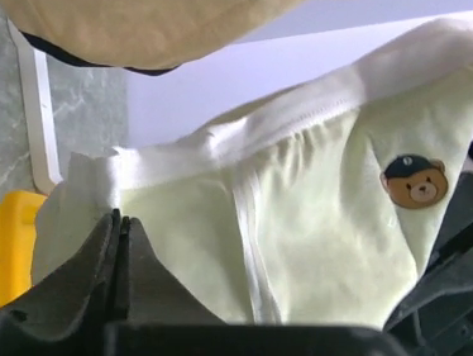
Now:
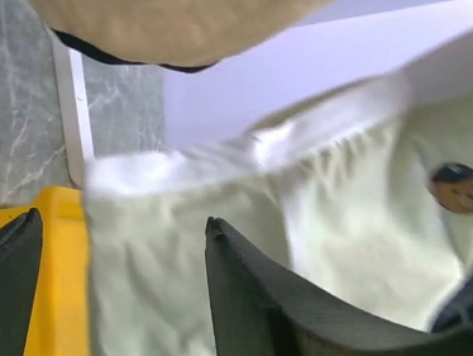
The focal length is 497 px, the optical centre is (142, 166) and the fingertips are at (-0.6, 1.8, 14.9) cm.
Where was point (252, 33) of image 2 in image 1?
[211, 40]
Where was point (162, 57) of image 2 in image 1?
[127, 60]
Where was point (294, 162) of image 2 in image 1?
[250, 156]
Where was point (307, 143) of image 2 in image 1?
[264, 136]
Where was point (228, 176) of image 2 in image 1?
[183, 172]
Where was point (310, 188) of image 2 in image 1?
[266, 182]
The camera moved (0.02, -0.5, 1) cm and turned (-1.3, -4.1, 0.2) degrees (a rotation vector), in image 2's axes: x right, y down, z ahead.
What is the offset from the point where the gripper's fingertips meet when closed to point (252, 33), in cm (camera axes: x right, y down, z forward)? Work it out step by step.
In image 1: (211, 40)
Lens distortion: small
Without the rotation = (211, 40) rotated by (1.3, 4.1, -0.2) degrees = (248, 26)
Parallax in y = 26 − 33 = -7 px, too small to triangulate
Estimated depth ≈ 23.2 cm
Right of the camera = (x − centre x) × depth / focal length = (252 − 142) × 23.2 / 497 = 5.1 cm
Down from the camera = (y − centre y) × depth / focal length = (33 − 166) × 23.2 / 497 = -6.2 cm
From the fingertips = (right, down, depth) − fingertips = (5.1, -6.2, 23.2) − (-0.6, 1.8, 14.9) = (5.7, -8.0, 8.3) cm
Between the fingers? no
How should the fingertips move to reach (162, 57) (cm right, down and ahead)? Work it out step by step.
In image 1: (127, 60)
Lens distortion: small
Without the rotation = (127, 60) rotated by (1.3, 4.1, -0.2) degrees = (162, 48)
Parallax in y = 48 − 57 = -9 px, too small to triangulate
Estimated depth ≈ 25.8 cm
Right of the camera = (x − centre x) × depth / focal length = (162 − 142) × 25.8 / 497 = 1.0 cm
Down from the camera = (y − centre y) × depth / focal length = (57 − 166) × 25.8 / 497 = -5.7 cm
From the fingertips = (right, down, depth) − fingertips = (1.0, -5.7, 25.8) − (-0.6, 1.8, 14.9) = (1.6, -7.5, 10.9) cm
Between the fingers? no
